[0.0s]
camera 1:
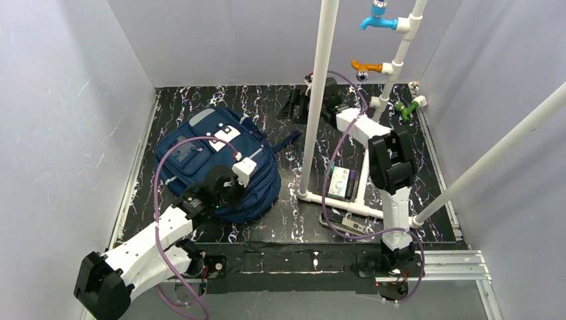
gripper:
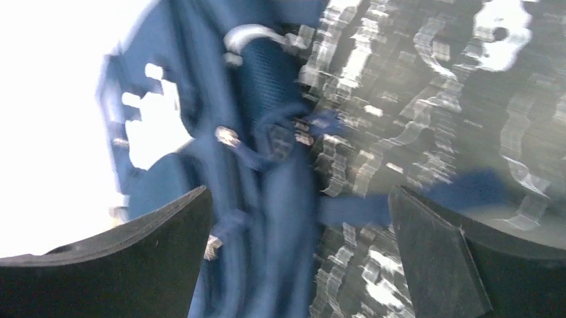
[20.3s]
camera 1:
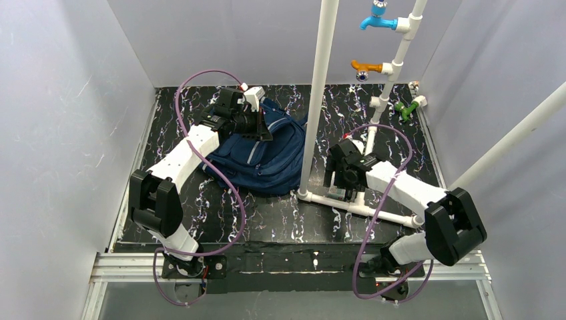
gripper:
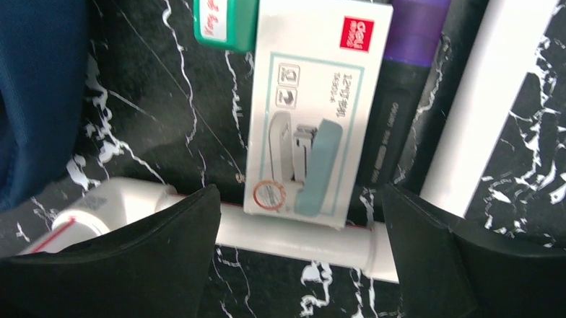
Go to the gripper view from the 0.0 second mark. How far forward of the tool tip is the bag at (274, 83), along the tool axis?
134 mm.
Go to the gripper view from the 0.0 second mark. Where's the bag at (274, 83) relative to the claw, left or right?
Left.
